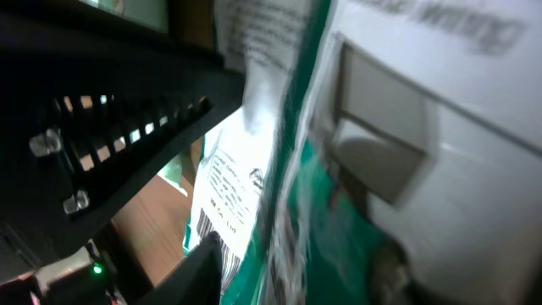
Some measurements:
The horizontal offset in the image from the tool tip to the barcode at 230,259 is 1.7 cm left.
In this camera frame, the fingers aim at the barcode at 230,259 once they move down.
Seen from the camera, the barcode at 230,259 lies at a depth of 12.3 cm.
